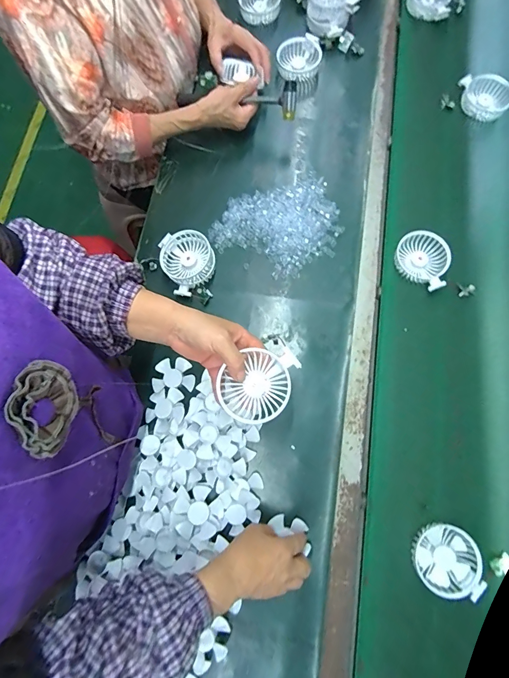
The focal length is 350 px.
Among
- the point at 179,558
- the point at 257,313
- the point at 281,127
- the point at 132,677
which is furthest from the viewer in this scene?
the point at 281,127

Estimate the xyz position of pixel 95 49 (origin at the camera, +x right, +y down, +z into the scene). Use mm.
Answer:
(-255, -464, 563)

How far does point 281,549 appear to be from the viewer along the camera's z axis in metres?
0.45

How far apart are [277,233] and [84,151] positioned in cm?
39.1

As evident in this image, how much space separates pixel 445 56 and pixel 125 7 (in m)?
0.68

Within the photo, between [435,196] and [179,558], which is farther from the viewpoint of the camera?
[435,196]

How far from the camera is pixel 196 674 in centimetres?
50.0

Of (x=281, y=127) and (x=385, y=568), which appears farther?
(x=281, y=127)

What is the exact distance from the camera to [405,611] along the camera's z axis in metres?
0.50

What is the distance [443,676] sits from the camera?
0.47 m

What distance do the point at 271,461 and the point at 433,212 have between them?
61.8cm

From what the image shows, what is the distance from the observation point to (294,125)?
2.449ft

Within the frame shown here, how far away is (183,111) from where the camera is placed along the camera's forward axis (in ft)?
2.12

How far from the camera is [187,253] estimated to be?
61.4cm

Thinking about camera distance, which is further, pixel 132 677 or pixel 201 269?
pixel 201 269

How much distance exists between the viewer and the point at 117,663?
306 millimetres

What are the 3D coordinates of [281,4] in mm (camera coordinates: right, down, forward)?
(64, -782, 822)

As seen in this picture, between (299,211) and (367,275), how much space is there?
0.572ft

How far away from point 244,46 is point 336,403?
68.7cm

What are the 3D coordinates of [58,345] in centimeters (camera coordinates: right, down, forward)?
(-17.6, 0.6, 31.5)

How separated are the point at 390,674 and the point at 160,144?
1.03 meters

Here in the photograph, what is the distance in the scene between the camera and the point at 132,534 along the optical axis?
0.53m

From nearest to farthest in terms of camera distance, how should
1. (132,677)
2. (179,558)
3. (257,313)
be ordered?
1. (132,677)
2. (179,558)
3. (257,313)
